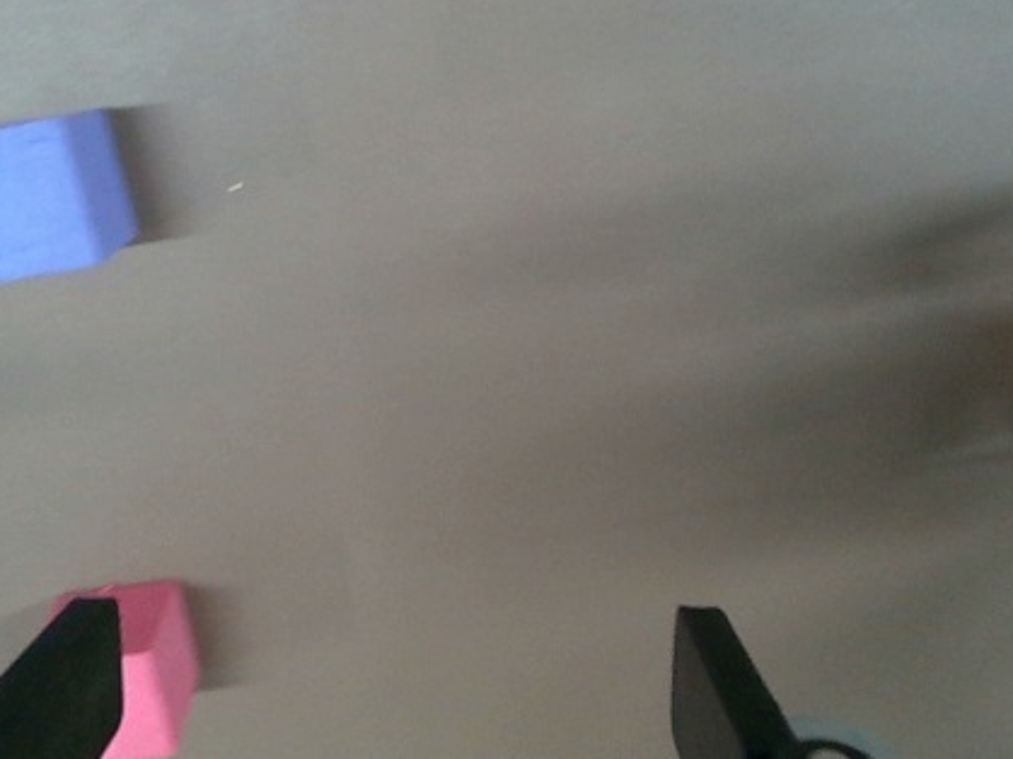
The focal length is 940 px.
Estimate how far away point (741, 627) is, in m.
0.513
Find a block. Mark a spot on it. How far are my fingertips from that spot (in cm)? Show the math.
Where the fingertips would meet: pixel (398, 659), depth ≈ 16.4 cm
Block: pixel (22, 199), depth ≈ 36.3 cm
Forward = object depth - fingertip depth = 36.3 - 16.4 = 19.9 cm
Right of the fingertips ≈ -15.9 cm
Down from the fingertips ≈ -10.3 cm
Total distance = √(forward² + right² + down²) = √(19.9² + (-15.9)² + (-10.3)²) = 27.5 cm
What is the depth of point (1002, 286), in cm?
46.5
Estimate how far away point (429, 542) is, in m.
0.484
